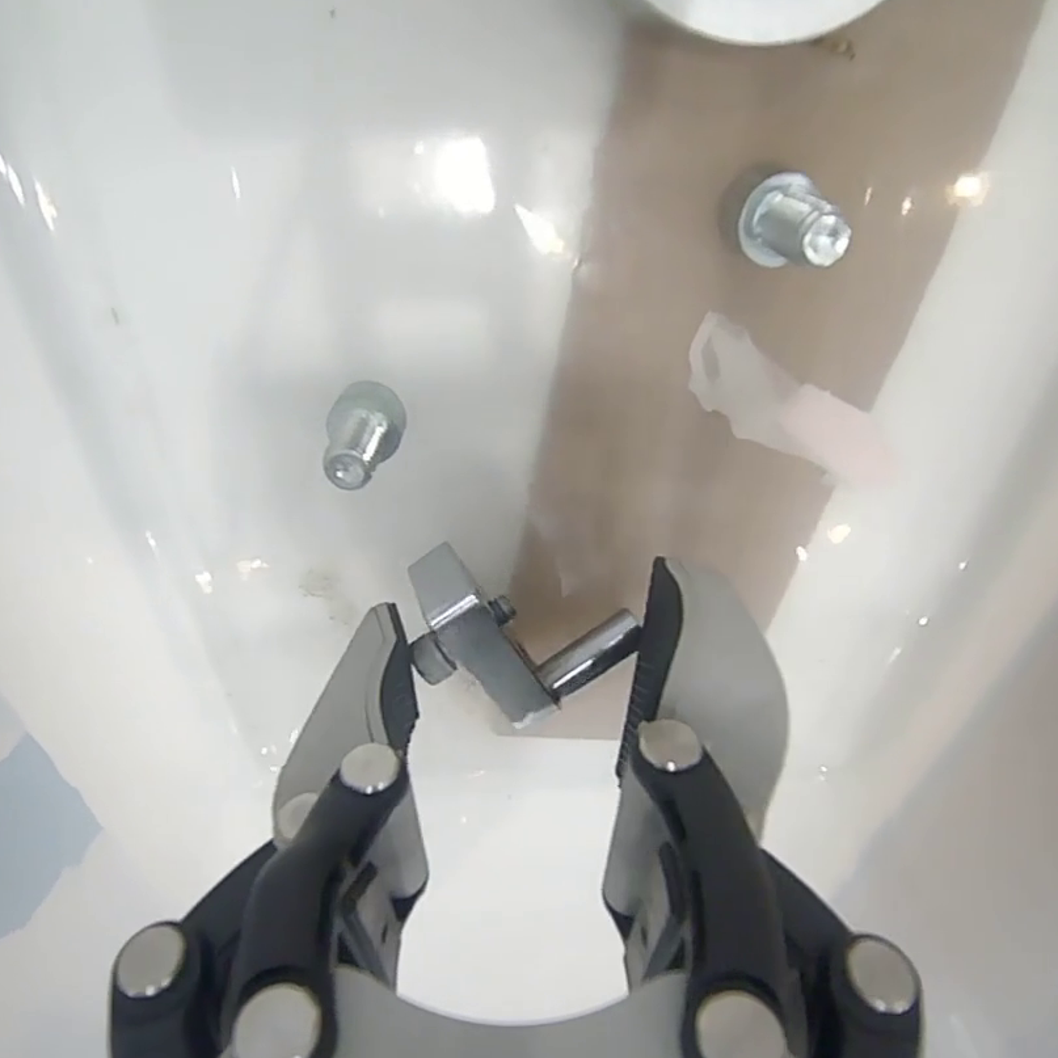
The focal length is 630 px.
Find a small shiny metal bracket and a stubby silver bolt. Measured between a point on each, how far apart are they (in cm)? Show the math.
Small shiny metal bracket: pixel (483, 649), depth: about 12.2 cm
Stubby silver bolt: pixel (361, 430), depth: about 10.6 cm
Difference in the image plane: about 4.3 cm
Depth difference = 12.2 - 10.6 = 1.6 cm
Total distance = sqrt(difference in the image plane^2 + depth difference^2) = sqrt(4.3^2 + 1.6^2) = 4.6 cm
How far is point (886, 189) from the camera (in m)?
0.10
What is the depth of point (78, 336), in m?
0.10
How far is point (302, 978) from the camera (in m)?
0.06
